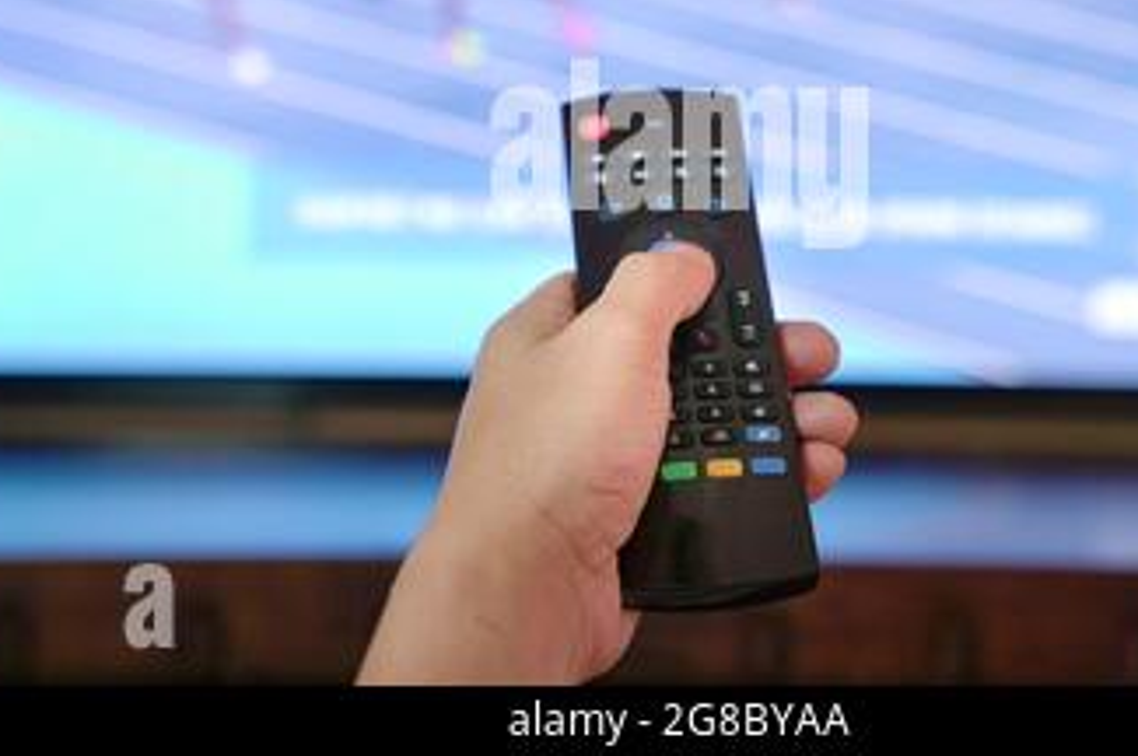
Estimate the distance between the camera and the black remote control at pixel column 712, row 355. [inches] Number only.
29.3
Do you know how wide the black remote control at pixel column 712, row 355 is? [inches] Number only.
2.3
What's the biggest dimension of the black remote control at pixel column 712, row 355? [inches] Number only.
6.1
